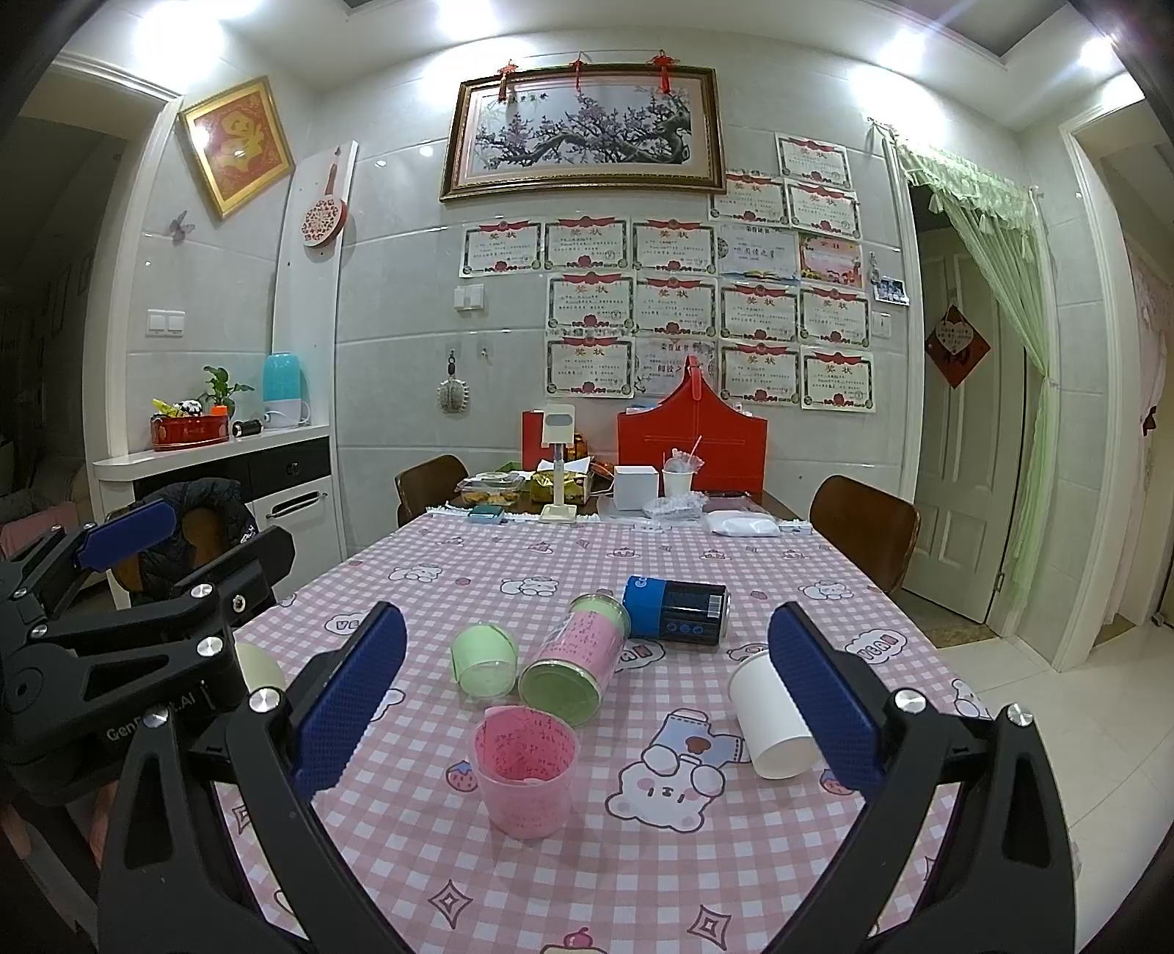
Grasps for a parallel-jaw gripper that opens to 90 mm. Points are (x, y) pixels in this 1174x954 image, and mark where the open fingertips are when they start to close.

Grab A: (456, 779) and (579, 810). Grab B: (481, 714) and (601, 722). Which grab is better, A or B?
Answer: A

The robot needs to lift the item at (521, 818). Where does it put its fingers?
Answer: [[456, 775], [597, 767]]

